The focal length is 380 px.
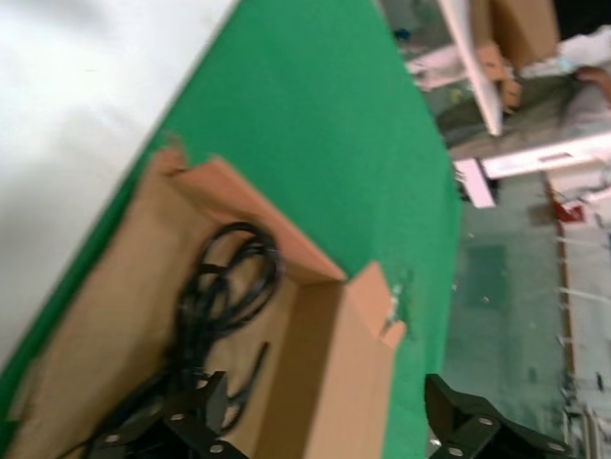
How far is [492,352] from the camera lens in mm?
3680

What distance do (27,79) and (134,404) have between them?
0.652 ft

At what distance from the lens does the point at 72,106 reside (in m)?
0.235

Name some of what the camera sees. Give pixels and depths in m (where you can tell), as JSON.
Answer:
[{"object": "cable", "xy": [225, 290]}, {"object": "cardboard wall", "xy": [323, 317], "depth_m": 0.343}]

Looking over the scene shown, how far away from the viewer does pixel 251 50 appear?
36.7 centimetres

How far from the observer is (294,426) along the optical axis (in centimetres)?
30.3

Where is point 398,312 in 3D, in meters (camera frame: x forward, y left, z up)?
(0.553, -0.135, -0.121)

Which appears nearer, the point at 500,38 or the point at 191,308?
the point at 191,308

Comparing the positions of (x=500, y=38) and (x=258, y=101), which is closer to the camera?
(x=258, y=101)

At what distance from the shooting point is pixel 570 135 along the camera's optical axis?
2.425m

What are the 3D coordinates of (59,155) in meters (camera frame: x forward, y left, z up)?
(0.225, 0.146, 0.044)

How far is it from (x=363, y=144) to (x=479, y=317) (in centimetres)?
352.4

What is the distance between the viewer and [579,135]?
2394 millimetres

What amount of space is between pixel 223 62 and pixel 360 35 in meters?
0.303

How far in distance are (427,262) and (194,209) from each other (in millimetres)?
478

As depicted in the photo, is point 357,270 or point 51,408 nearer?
point 51,408

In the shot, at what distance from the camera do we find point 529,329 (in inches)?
190.77

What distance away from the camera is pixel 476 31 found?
3.541 ft
